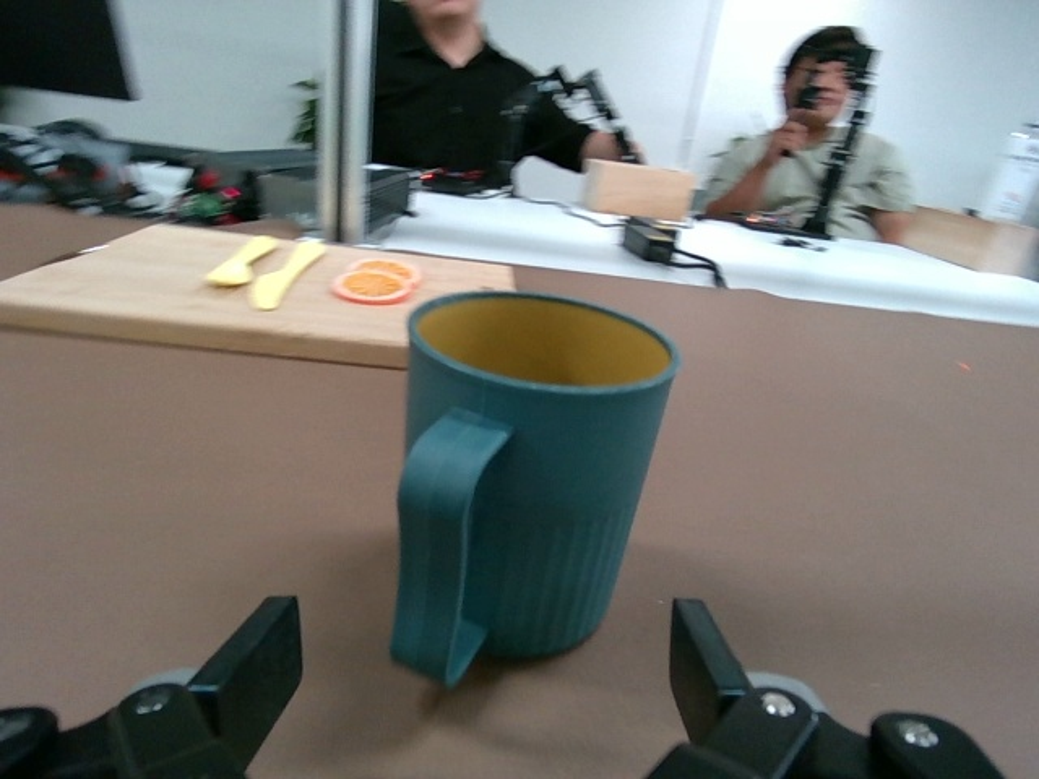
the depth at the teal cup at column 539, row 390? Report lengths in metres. approx. 0.154 m
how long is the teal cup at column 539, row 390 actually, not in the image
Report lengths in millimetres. approx. 118 mm
